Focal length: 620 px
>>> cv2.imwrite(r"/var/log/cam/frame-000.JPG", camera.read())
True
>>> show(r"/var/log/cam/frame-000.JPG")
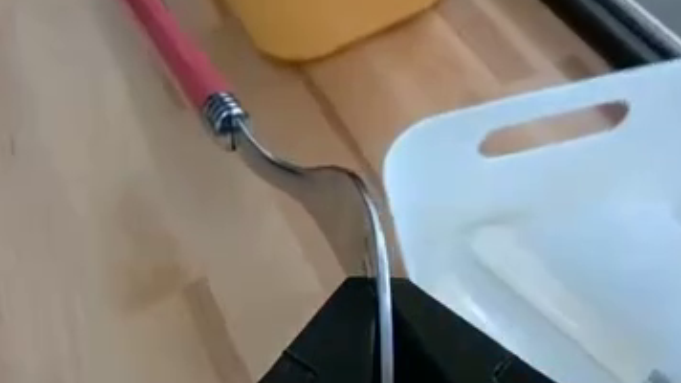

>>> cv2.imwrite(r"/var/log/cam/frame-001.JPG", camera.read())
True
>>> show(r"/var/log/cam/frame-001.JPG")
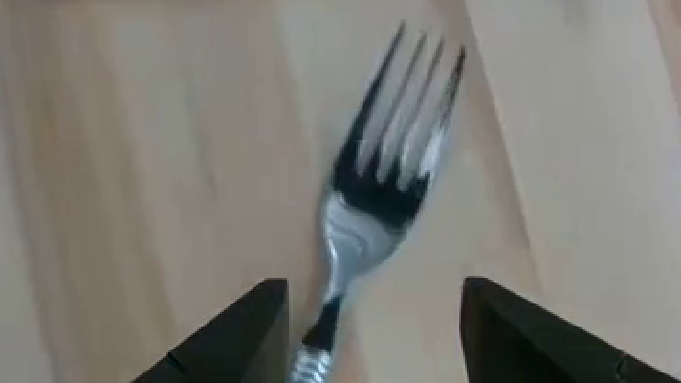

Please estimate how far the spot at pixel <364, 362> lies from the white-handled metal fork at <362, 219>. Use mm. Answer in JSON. {"estimate_mm": 35}
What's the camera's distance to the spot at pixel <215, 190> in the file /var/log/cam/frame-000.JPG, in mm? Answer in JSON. {"estimate_mm": 304}
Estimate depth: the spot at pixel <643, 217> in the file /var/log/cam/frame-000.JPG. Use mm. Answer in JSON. {"estimate_mm": 268}
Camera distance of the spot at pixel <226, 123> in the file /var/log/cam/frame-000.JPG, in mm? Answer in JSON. {"estimate_mm": 143}
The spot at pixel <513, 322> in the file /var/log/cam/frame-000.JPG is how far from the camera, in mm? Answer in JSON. {"estimate_mm": 248}
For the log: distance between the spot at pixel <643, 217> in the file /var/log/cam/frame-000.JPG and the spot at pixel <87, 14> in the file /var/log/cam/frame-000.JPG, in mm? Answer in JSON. {"estimate_mm": 334}
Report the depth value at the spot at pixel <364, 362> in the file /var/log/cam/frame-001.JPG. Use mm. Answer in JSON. {"estimate_mm": 151}
